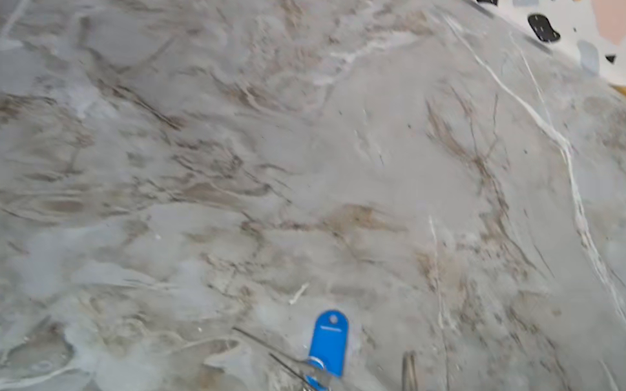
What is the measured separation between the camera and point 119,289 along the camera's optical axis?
1.093 ft

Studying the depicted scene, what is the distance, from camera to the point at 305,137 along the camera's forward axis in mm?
403

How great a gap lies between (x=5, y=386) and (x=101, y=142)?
6.84 inches

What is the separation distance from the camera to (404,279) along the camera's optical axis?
0.324 m

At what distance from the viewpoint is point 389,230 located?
0.348 m

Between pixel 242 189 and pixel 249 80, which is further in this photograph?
pixel 249 80

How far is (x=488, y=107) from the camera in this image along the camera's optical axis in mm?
420

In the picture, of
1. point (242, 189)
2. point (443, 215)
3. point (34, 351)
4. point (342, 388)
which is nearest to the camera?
point (342, 388)

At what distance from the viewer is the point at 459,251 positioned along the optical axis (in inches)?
13.13

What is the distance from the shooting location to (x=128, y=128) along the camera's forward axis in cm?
41.1

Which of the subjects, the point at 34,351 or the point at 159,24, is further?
the point at 159,24

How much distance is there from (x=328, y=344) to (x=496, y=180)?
19.8 centimetres

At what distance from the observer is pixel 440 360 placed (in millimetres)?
291

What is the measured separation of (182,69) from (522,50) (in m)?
0.372

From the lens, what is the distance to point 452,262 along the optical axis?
329 mm

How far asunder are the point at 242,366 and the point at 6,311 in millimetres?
150

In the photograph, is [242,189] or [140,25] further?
[140,25]

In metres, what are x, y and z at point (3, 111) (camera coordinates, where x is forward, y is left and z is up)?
(0.425, 0.243, 0.067)

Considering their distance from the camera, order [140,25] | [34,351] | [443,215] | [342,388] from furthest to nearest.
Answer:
[140,25], [443,215], [34,351], [342,388]

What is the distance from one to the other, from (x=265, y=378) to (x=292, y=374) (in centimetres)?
1.6

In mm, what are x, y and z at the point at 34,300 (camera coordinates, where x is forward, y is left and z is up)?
(333, 170, -61)

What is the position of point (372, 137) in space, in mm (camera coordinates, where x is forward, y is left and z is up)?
(402, -57, 51)

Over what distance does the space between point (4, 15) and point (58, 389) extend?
364mm
